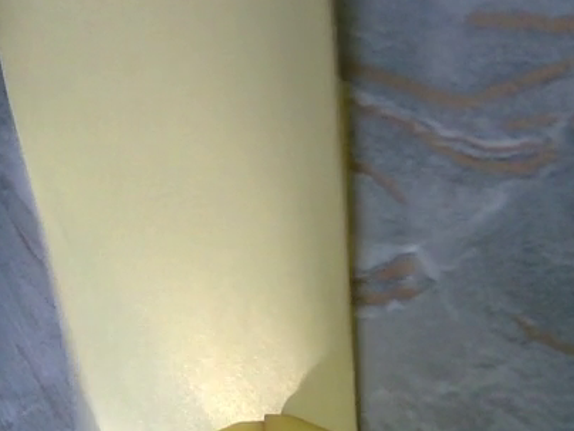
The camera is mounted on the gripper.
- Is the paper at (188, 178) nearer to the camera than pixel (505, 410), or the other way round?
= pixel (505, 410)
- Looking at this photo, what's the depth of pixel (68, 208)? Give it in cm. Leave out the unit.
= 14.1
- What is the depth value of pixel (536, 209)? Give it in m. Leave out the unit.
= 0.056
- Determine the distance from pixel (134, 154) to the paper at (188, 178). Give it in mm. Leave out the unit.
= 19
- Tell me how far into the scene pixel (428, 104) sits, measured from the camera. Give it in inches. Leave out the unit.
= 2.5
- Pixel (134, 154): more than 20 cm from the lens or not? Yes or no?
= No
